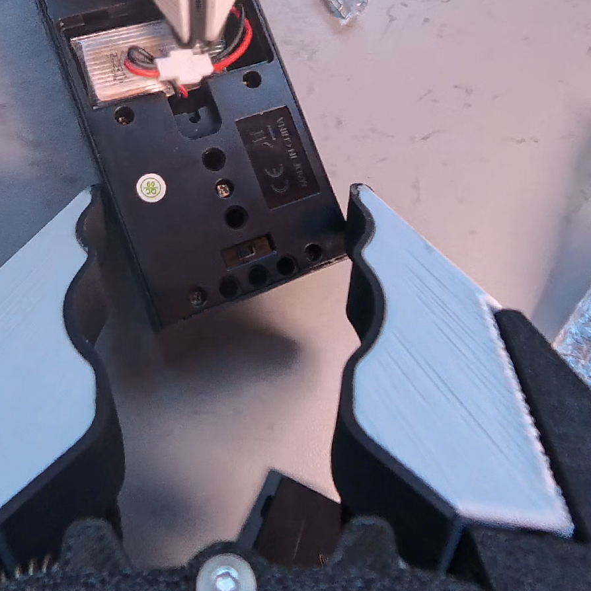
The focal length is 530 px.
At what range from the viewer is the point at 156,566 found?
14.7cm

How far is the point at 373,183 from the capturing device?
0.564 feet

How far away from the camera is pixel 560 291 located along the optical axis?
0.623 ft

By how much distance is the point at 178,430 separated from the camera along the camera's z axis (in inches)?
5.91

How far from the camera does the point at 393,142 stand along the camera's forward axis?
0.573 feet

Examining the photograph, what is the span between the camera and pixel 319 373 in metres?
0.16

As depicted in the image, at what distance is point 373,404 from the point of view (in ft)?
0.26

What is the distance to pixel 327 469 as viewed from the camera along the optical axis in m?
0.16
